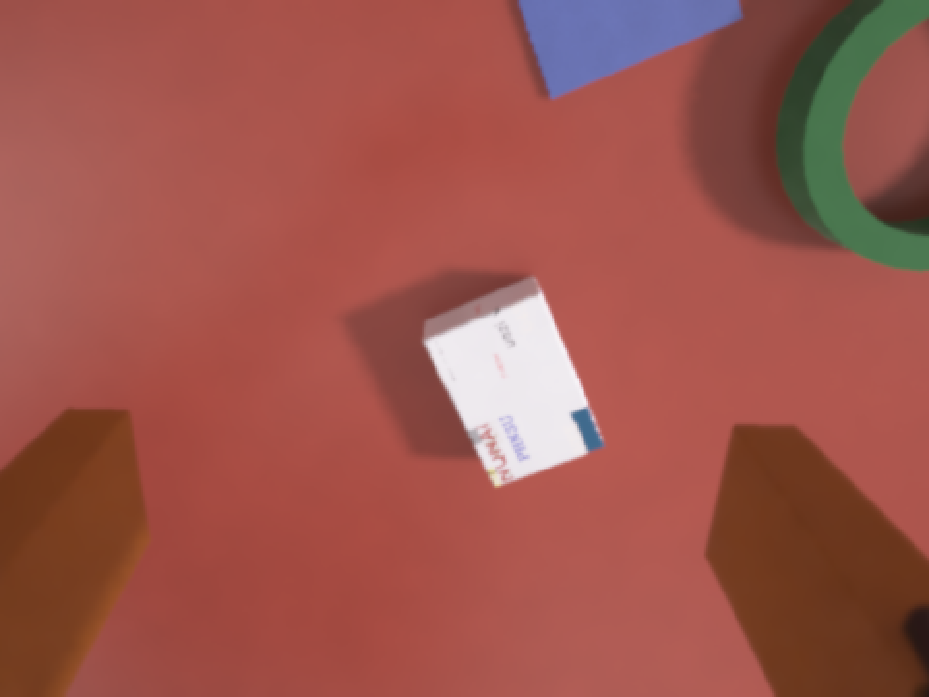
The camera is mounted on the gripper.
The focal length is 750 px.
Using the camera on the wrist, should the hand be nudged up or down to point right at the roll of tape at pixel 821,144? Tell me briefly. Camera frame says up.
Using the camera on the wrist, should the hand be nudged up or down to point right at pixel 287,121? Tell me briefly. Camera frame says up.
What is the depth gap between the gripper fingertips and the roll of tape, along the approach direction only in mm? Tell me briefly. Around 171 mm to go.
